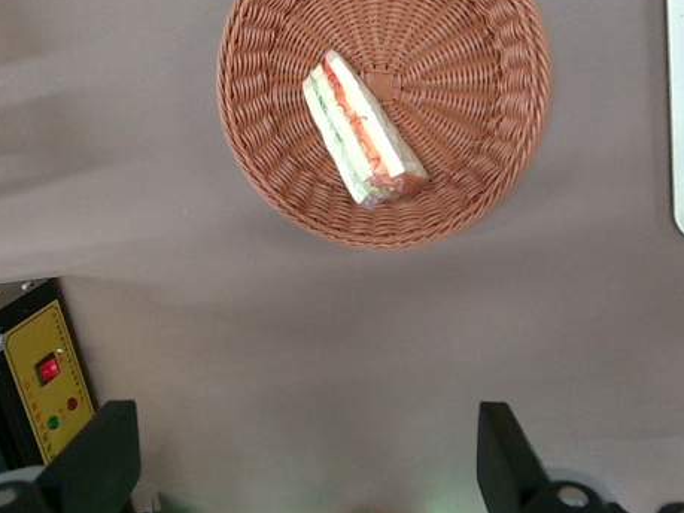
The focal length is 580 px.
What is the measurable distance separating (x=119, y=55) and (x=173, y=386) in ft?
1.239

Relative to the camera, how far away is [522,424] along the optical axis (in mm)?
652

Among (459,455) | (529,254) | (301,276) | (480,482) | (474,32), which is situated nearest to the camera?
(480,482)

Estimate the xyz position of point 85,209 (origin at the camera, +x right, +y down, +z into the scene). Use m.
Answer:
(-0.281, -0.052, 0.638)

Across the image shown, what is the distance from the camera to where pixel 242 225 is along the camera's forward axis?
61.9cm

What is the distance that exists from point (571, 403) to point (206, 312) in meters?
0.417

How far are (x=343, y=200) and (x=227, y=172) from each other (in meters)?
0.128

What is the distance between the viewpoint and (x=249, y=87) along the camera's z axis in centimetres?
53.9

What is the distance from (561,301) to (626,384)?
0.394ft

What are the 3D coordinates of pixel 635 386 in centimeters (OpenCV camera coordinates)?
(31.5, 14.0, 61.8)

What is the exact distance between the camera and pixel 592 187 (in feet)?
1.823

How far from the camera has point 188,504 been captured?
75.5 cm

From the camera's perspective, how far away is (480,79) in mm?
523

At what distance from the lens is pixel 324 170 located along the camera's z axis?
1.894 ft

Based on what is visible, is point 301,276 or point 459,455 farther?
point 459,455

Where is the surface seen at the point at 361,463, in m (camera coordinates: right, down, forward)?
(0.023, 0.244, 0.698)

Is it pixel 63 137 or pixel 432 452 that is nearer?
pixel 63 137

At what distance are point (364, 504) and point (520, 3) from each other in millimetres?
582

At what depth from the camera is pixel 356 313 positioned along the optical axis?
63.5 cm

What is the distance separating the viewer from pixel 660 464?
644 millimetres

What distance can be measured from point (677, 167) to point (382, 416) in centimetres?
40.6

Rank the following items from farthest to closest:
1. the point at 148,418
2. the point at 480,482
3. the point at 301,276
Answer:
1. the point at 148,418
2. the point at 301,276
3. the point at 480,482

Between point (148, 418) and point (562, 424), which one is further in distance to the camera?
point (148, 418)
